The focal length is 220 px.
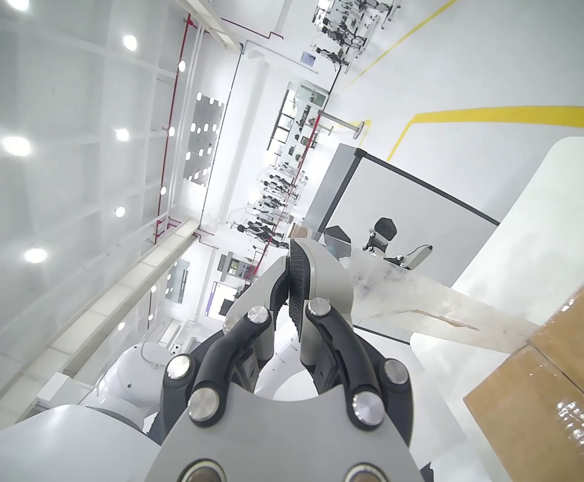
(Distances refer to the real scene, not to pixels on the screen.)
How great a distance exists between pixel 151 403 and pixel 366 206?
781 mm

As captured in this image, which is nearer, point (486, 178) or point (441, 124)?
point (486, 178)

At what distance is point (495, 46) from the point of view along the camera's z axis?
137.5cm

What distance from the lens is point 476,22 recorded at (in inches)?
64.14

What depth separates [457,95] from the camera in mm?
1626

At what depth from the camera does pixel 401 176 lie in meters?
0.75

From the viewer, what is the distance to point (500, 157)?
45.23 inches

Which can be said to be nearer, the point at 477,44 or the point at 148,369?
the point at 148,369

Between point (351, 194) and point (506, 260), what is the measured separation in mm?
454

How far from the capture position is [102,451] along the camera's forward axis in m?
0.24

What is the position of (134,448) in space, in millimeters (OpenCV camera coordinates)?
(-183, 243, 255)

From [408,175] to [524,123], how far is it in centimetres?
100.0

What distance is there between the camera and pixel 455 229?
816mm

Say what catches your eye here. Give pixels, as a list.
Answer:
- cardboard box (534, 396)

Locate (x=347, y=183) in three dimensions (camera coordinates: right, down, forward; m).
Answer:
(0.209, -0.208, 0.757)

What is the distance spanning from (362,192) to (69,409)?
2.760 ft

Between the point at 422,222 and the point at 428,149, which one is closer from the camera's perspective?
the point at 422,222

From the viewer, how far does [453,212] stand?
0.79 metres
